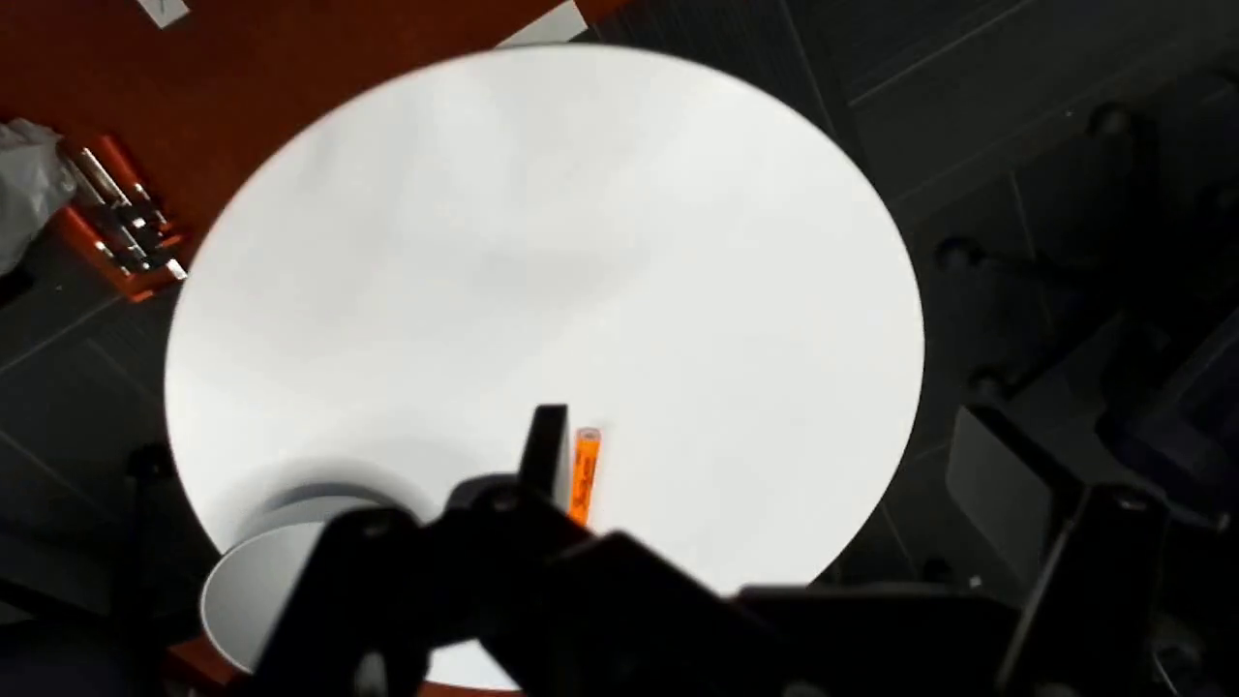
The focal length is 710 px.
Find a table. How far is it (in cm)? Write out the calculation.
Location: (542, 242)
Endpoints: (164, 388), (914, 278)
Size in the image = √((914 - 164)² + (388 - 278)²) = 758 px
Actual size ≈ 56.2 cm
Depth = focal length · actual size / size in the image = 710 · 56.2 / 758 = 52.6 cm
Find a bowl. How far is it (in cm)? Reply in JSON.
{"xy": [256, 581], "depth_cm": 55.5}
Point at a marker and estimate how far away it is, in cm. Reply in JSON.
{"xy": [586, 474], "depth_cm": 59.7}
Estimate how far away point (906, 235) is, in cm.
144.4
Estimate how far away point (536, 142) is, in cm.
47.0
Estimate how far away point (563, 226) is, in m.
0.50
